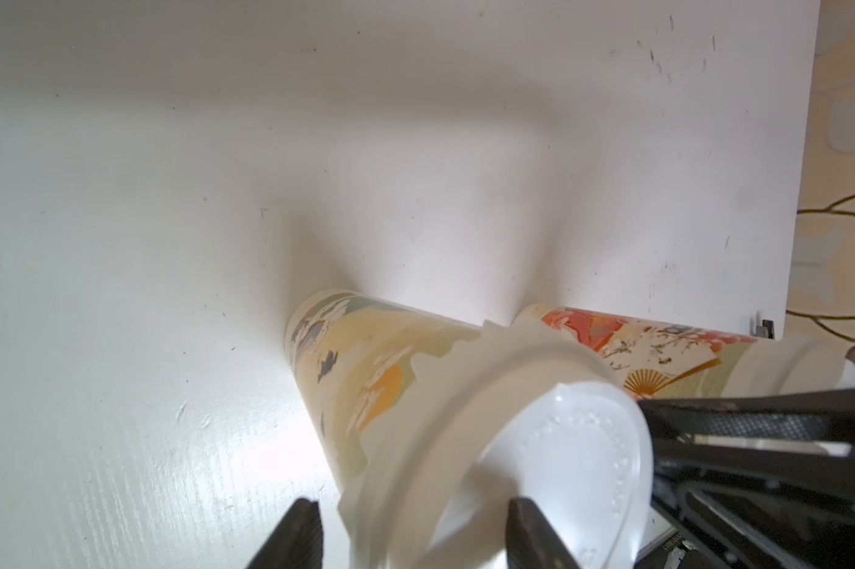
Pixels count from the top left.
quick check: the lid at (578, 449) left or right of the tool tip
right
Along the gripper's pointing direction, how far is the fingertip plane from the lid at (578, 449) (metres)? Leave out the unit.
0.018
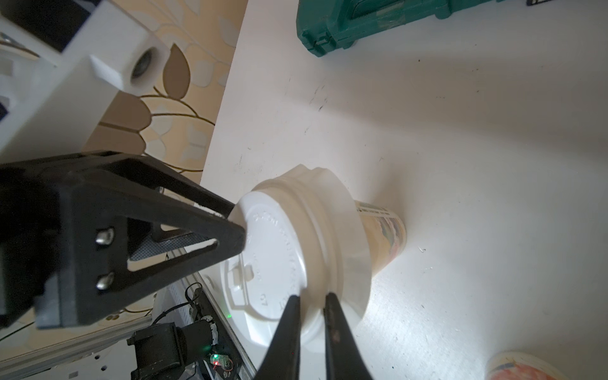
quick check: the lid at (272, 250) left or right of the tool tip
left
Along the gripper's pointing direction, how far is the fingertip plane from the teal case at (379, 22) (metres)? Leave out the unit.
0.245
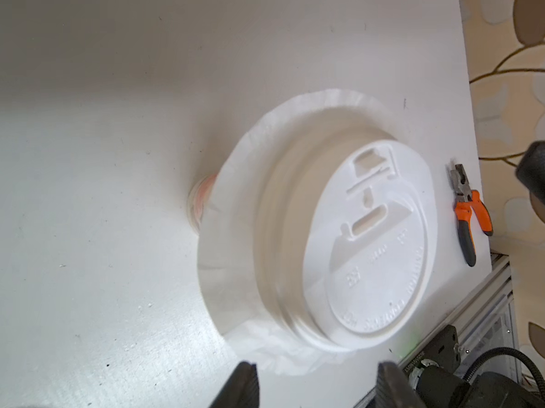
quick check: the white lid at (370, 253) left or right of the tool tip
right
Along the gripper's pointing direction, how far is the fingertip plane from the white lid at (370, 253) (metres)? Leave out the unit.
0.042
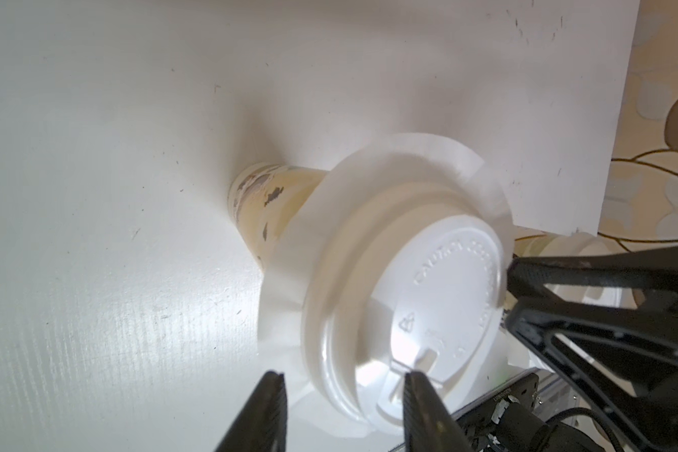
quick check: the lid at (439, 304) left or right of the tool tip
right
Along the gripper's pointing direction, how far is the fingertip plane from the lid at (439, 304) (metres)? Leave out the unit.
0.029
